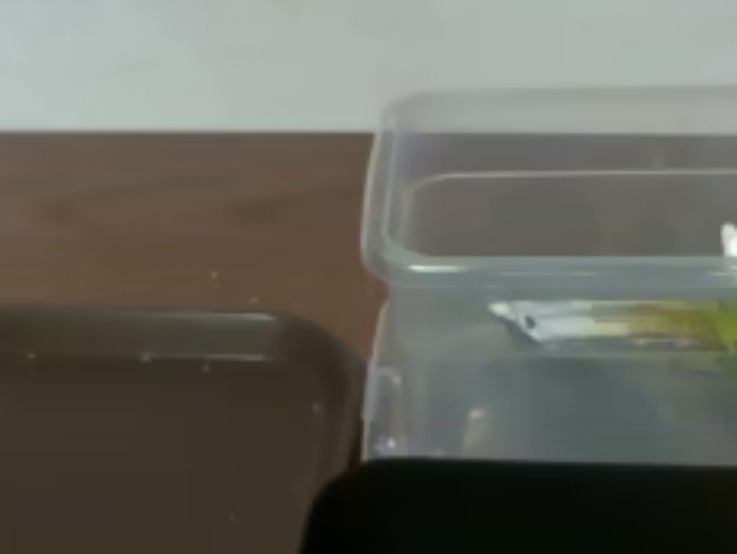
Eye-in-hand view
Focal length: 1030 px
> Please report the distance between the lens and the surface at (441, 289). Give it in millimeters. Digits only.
287
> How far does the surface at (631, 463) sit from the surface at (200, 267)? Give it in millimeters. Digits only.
250
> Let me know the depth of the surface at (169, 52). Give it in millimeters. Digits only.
617
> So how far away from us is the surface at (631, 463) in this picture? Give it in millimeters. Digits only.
315
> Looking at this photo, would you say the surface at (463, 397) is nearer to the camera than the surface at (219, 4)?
yes
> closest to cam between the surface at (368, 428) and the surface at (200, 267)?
surface at (368, 428)
